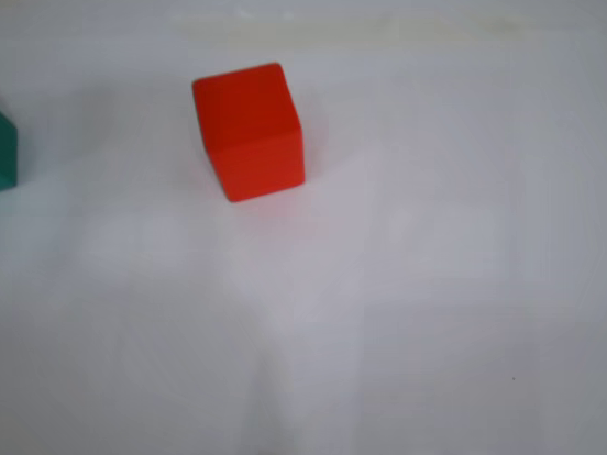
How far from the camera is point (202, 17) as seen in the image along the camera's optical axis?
0.636 ft

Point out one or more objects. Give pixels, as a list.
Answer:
- red cube (250, 131)

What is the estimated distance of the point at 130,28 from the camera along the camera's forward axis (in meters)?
0.190

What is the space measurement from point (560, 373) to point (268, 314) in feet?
0.332

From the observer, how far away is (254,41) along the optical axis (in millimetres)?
189

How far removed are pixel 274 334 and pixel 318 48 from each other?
0.134 metres

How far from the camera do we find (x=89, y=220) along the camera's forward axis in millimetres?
152

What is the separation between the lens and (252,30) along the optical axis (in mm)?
191

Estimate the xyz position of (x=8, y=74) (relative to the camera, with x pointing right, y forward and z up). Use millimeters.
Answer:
(-143, 178, 75)

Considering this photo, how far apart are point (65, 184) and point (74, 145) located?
0.019m

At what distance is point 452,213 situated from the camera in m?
0.159

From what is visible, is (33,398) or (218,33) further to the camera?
(218,33)

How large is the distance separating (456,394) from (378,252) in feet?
0.182

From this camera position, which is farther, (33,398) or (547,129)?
(547,129)

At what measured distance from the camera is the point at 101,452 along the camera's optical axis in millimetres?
121

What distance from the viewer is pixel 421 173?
0.165 m

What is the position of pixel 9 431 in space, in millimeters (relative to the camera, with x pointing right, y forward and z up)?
(-103, 119, -72)
